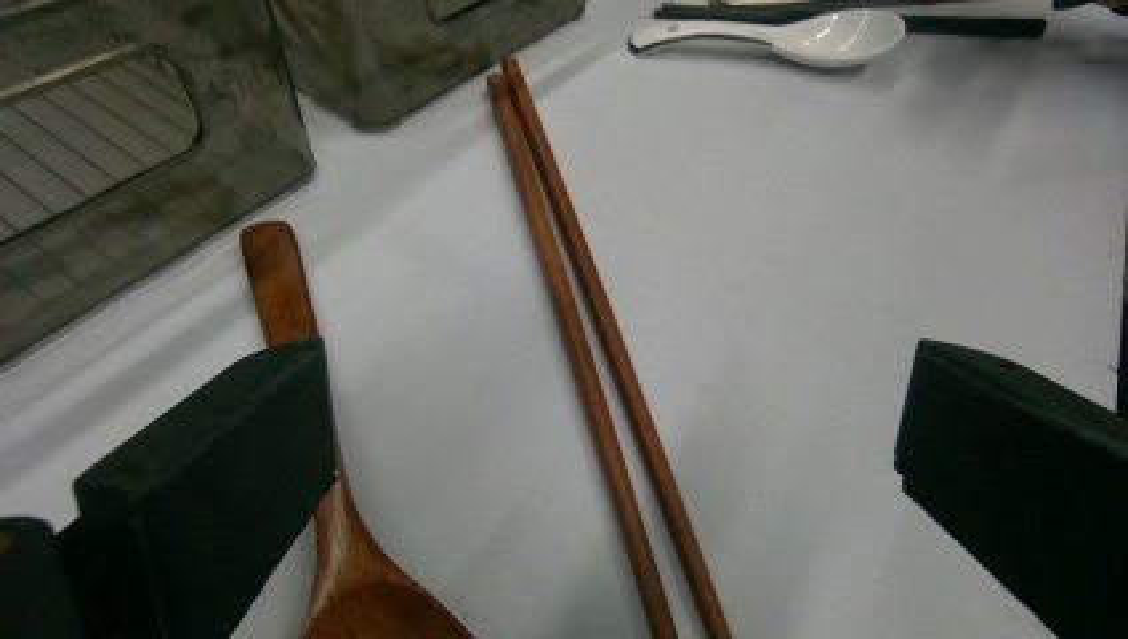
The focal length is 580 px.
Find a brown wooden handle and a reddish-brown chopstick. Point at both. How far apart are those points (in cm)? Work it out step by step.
Brown wooden handle: pixel (272, 256), depth ~ 17.7 cm
Reddish-brown chopstick: pixel (639, 419), depth ~ 16.0 cm
Difference in the image plane ~ 12.0 cm
Depth difference = 17.7 - 16.0 = 1.7 cm
Total distance = sqrt(difference in the image plane**2 + depth difference**2) = sqrt(12.0**2 + 1.7**2) = 12.1 cm
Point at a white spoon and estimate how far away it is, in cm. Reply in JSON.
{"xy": [836, 41], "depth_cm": 28.5}
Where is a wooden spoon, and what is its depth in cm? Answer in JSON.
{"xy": [371, 603], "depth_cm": 11.7}
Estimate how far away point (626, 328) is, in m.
0.182
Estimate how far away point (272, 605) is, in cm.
12.6
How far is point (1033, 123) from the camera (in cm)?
28.2
